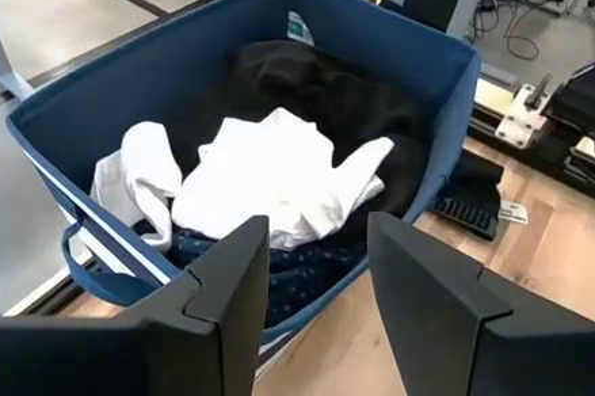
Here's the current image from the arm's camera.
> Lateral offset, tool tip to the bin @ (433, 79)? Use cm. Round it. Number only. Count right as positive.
15
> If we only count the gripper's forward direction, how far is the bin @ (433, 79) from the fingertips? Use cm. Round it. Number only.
35
